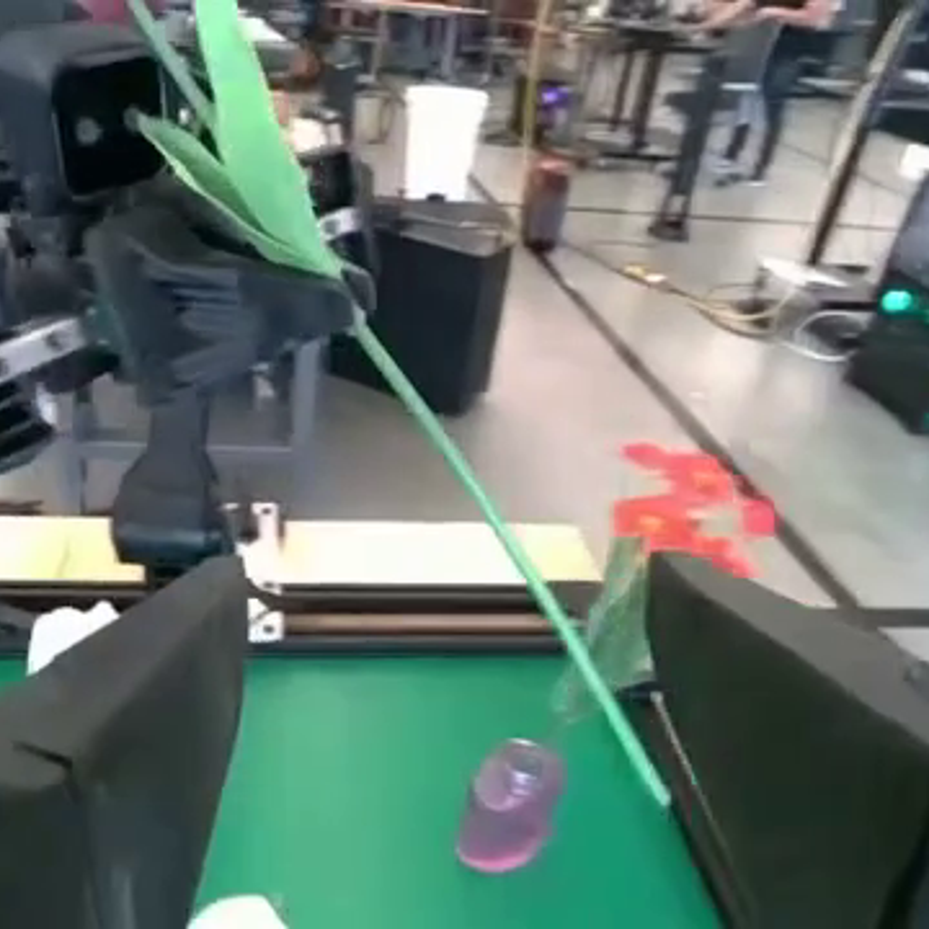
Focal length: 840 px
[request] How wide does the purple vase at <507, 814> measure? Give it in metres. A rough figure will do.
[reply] Looks like 0.05 metres.
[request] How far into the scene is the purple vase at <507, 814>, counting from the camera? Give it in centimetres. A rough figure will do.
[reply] It's about 52 centimetres away.
